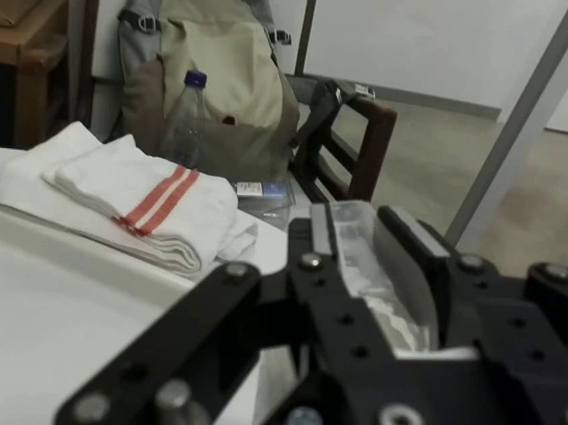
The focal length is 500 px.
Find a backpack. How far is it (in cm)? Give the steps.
Position in the image: (196, 17)
Edges: (120, 67), (280, 72)
Apparent size = √((280 − 120)² + (72 − 67)²) = 160 px
Physical size ≈ 27.5 cm
Distance = focal length × physical size / apparent size = 500 × 27.5 / 160 = 85.9 cm
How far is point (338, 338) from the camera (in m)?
0.092
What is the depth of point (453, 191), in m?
1.506
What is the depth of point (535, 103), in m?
1.269
